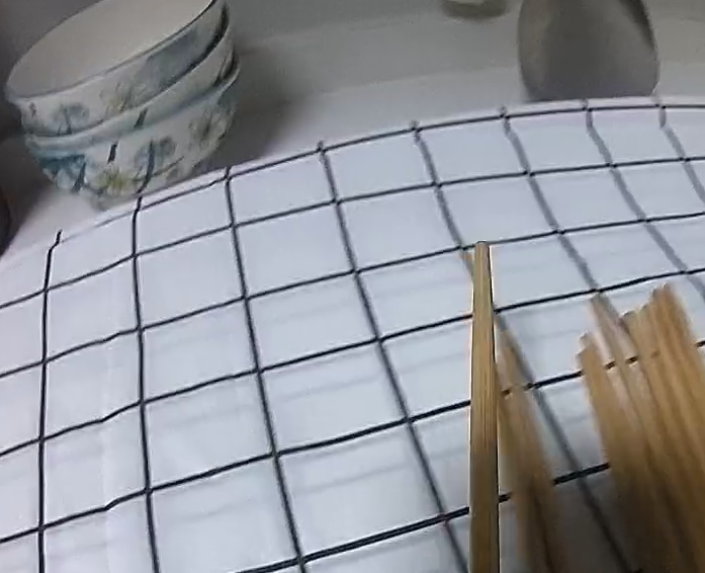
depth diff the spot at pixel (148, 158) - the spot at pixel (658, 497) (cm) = 11.2
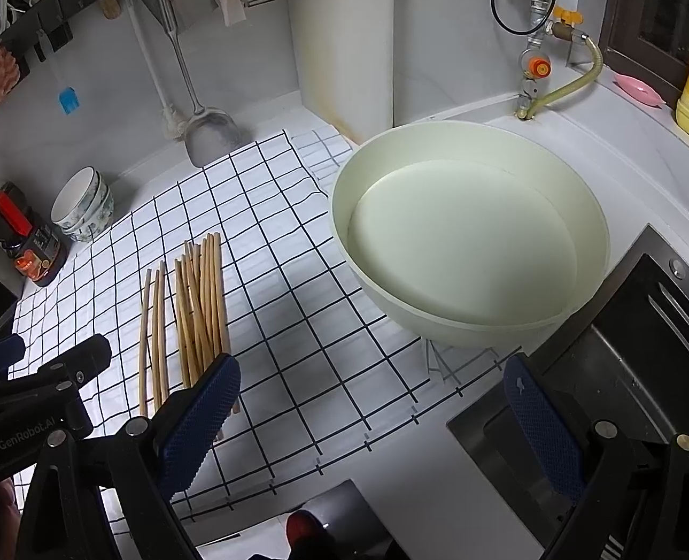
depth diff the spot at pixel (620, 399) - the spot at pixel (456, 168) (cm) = -15.6
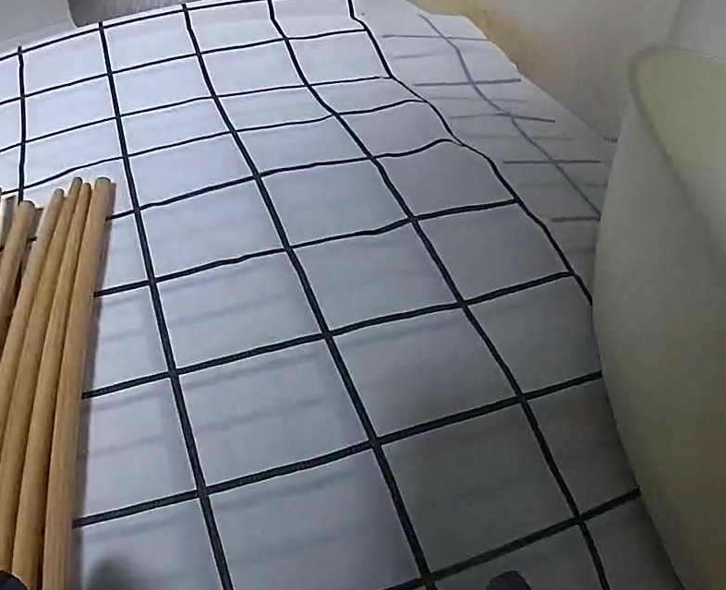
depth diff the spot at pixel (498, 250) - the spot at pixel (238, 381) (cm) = 4.6
